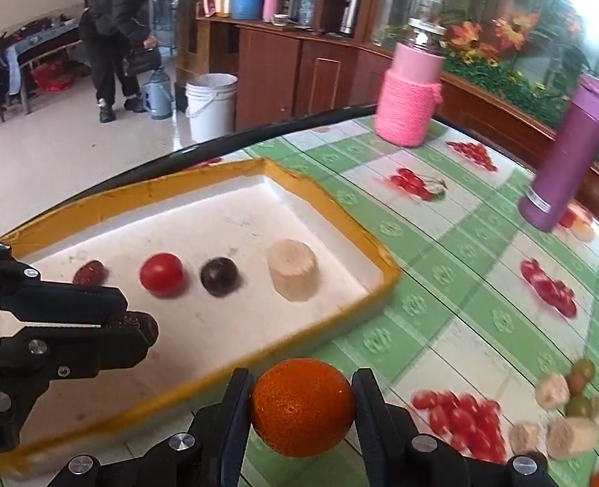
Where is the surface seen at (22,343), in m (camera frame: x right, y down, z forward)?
(-0.093, 0.029, 0.082)

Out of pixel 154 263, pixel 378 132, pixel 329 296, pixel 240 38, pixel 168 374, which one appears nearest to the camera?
pixel 168 374

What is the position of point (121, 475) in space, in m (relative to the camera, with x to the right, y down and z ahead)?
(-0.044, 0.055, 0.061)

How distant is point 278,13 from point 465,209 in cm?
151.1

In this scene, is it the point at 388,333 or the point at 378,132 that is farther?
the point at 378,132

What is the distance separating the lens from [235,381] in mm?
104

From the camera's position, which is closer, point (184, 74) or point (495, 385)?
point (495, 385)

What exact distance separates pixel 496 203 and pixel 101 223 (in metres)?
0.46

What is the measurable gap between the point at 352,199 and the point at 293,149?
0.11 meters

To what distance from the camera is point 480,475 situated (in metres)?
0.06

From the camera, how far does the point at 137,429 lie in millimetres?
145

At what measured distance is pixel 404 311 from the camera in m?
0.25

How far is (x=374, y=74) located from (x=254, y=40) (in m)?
0.58

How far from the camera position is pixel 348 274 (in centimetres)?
26.7

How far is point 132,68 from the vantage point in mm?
1899

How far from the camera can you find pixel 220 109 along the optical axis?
1772 mm

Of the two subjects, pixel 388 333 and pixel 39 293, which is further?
pixel 388 333

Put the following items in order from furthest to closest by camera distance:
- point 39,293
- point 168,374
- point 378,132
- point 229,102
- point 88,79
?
point 88,79 → point 229,102 → point 378,132 → point 168,374 → point 39,293

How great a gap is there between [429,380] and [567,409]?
0.13 metres

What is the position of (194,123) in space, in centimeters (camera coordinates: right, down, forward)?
(-60.5, -71.2, 185.2)

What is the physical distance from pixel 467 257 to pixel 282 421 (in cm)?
27.7

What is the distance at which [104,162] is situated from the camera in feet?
5.66

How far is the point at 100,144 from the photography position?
1.87 meters
